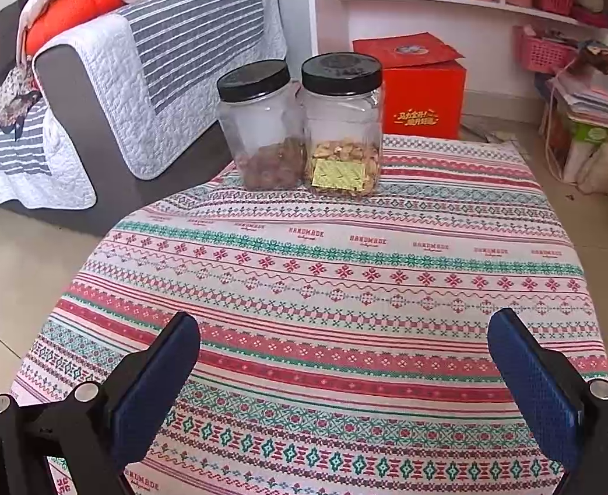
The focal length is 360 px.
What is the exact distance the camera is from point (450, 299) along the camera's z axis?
0.333m

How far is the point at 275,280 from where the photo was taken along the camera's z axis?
378mm

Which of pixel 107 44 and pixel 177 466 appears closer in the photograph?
pixel 177 466

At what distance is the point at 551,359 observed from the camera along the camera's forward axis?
0.072m

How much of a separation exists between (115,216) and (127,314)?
0.435 m

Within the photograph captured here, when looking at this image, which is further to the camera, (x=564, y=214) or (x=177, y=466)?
(x=564, y=214)

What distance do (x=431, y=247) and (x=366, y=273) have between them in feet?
0.269

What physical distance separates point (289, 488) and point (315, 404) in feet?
0.253

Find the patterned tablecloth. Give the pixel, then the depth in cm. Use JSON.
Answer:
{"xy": [351, 272], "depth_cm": 37.5}

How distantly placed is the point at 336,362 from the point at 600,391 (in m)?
0.261

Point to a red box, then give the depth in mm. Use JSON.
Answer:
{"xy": [418, 92], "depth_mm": 800}

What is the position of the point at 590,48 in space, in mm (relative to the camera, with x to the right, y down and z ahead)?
(738, -509, 600)

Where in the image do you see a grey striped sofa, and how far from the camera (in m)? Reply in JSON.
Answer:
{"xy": [147, 62], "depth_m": 0.549}

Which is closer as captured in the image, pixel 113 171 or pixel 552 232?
pixel 552 232

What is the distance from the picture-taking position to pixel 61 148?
59.2cm

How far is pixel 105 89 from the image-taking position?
480 mm

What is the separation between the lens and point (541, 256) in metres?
0.348

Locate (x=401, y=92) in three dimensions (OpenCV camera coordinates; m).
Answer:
(0.236, -0.382, 0.805)

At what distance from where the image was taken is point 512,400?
0.248 metres

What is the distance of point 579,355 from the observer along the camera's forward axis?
25.7 cm
